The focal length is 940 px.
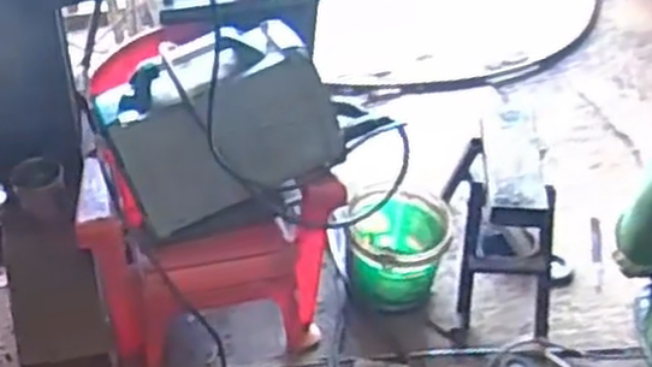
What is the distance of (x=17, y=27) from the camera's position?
145.1 cm

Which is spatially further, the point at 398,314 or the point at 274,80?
the point at 398,314

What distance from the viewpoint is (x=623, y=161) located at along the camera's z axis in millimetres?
2141

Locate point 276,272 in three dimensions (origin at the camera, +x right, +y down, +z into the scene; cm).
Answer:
(-9.1, 15.9, 169.5)

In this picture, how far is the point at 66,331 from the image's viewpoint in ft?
5.355

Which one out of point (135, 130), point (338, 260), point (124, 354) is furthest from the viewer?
point (338, 260)

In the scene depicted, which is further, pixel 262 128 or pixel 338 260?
pixel 338 260

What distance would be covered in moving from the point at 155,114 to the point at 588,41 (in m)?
1.361

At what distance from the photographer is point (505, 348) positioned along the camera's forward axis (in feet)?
5.890

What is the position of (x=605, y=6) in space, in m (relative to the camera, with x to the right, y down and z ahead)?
(0.737, -0.471, 2.552)

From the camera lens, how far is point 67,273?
63.78 inches

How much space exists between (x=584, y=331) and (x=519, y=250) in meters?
0.203

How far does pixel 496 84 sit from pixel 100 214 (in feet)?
3.749

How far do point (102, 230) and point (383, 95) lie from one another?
928mm

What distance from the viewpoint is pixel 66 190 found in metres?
1.603

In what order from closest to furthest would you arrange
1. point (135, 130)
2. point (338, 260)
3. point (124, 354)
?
point (135, 130)
point (124, 354)
point (338, 260)

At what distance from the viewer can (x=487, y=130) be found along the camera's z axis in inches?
71.08

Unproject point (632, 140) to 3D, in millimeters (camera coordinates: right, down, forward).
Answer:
(695, -102, 2226)

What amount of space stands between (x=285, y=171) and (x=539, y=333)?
1.854 ft

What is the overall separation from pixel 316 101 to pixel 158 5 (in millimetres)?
354

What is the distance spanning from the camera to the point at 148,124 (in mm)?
1512

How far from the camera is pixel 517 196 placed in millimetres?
1654

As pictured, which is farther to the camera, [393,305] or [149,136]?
[393,305]
